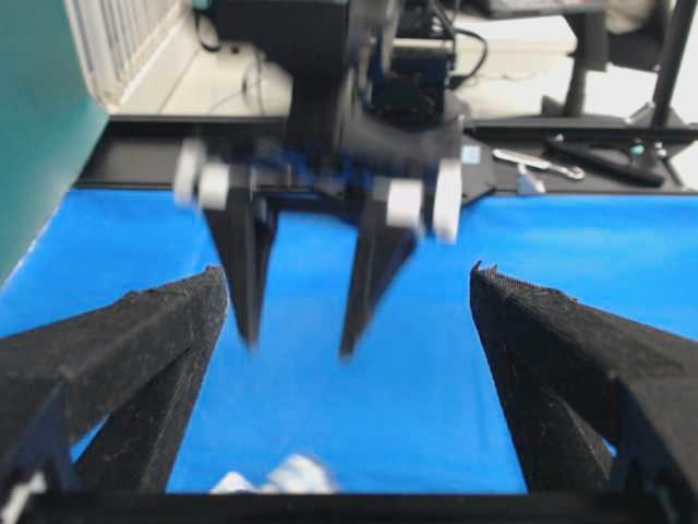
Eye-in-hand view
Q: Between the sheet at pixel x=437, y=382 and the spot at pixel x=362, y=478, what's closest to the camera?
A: spot at pixel x=362, y=478
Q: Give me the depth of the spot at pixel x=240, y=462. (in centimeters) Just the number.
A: 47.8
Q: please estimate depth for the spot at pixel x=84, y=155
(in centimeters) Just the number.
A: 83.5
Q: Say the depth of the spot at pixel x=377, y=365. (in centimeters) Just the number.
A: 55.4
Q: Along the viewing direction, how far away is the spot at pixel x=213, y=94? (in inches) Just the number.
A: 106.4
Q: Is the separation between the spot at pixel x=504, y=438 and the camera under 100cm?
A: Yes
